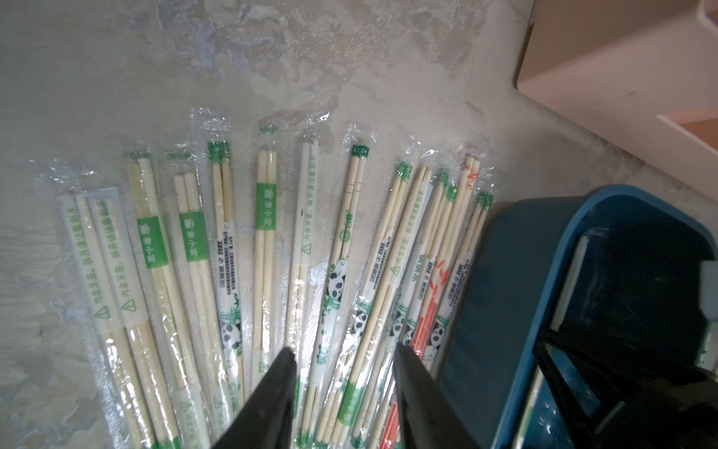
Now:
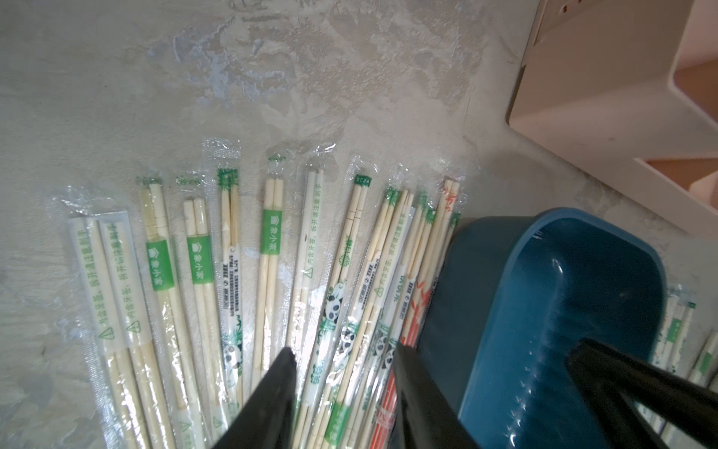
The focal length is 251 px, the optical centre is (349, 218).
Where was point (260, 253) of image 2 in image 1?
[256, 229]
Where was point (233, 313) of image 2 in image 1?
[230, 292]
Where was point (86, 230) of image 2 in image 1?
[75, 207]
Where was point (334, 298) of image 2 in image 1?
[337, 275]
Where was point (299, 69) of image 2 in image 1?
[289, 34]
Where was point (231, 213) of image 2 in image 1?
[224, 188]
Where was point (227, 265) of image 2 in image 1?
[221, 242]
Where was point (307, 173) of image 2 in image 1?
[301, 145]
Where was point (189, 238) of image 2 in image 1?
[181, 214]
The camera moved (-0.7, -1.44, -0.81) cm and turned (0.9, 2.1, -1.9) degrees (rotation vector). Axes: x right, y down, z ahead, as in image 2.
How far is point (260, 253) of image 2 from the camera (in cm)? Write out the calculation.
Same point in image 1: (256, 229)
Lens distortion: small
With the camera's turn undone = (256, 229) rotated by (-0.9, -2.1, 1.9) degrees = (245, 230)
Shift in y = 230 - 253 = -23 px
Pixels from centre = 230 - 218 = 12 px
Depth = (focal length * move down - pixels from centre * move ahead) / shift = (251 * (-1.44) - 12 * (-0.81)) / (-23) = (-361.44 - (-9.72)) / (-23) = -351.72 / (-23) = 15.3 cm
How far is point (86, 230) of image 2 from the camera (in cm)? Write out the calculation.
Same point in image 1: (75, 207)
Lens distortion: small
With the camera's turn undone = (75, 207) rotated by (-0.9, -2.1, 1.9) degrees = (55, 201)
Shift in x = 55 - 86 = -31 px
Pixels from centre = 55 - 349 = -294 px
Depth = (focal length * move right - pixels from centre * move ahead) / shift = (251 * (-0.7) - (-294) * (-0.81)) / (-31) = (-175.7 - 238.14) / (-31) = -413.84 / (-31) = 13.3 cm
